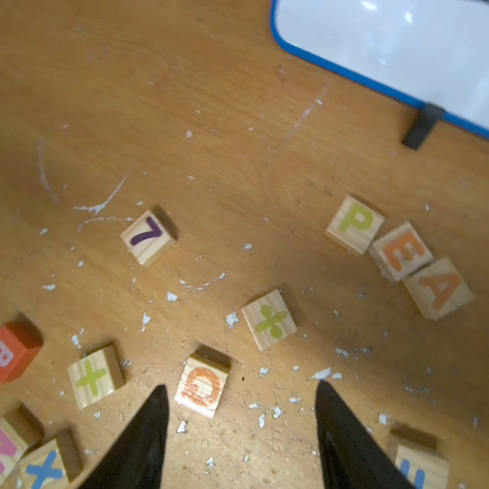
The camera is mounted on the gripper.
Q: What is the Euclidean distance from the gripper fingertips to the orange-lettered block at pixel (201, 391)? A rough figure will do.
A: 10 centimeters
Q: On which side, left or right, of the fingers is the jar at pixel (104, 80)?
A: jar not visible
